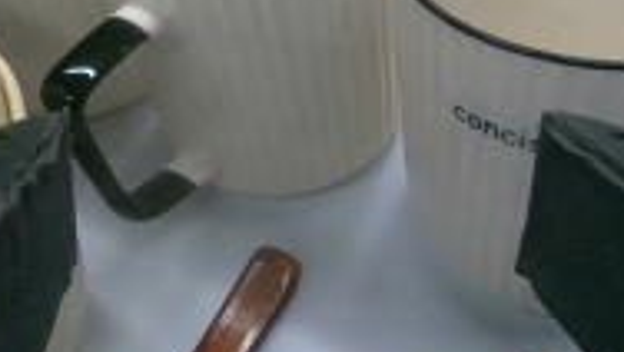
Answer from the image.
<question>how far away is pixel (376,101) from the camera in this shot
[millimetres]</question>
<answer>219</answer>
<question>Need depth of pixel (482,137) from the camera. [millimetres]</question>
<answer>158</answer>
<question>what is distance of pixel (313,220) to the camera
[millimetres]</question>
<answer>233</answer>
<question>please estimate depth for pixel (509,1)
[millimetres]</question>
<answer>213</answer>
<question>Hey, which is nearer the camera, pixel (360,350) or pixel (496,224)?</question>
<answer>pixel (496,224)</answer>
<question>Please tell me the depth of pixel (326,247) as seen from the camera. [millimetres]</question>
<answer>226</answer>
<question>Estimate the real-world distance between pixel (376,101) and pixel (482,137). [millimetres]</question>
<answer>65</answer>
